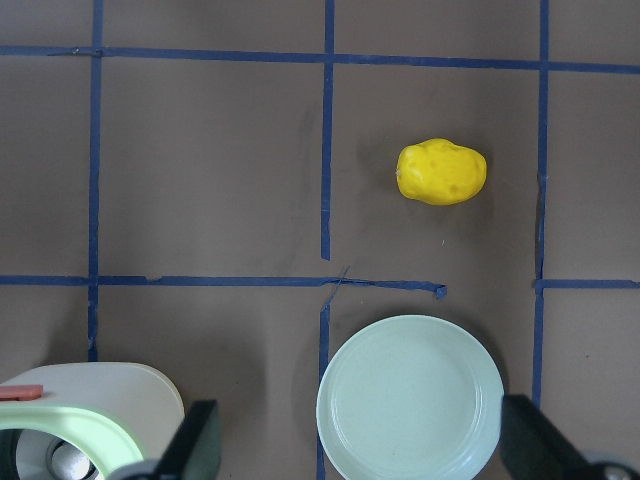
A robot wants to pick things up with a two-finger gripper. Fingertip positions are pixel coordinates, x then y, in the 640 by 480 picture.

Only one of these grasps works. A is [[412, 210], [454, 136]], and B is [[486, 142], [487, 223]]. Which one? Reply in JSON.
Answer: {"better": "A", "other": "slips"}

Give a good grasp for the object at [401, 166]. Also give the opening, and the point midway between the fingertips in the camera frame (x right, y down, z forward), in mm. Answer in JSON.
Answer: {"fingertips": [[437, 214], [438, 132]], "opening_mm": 85, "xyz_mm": [116, -66, 478]}

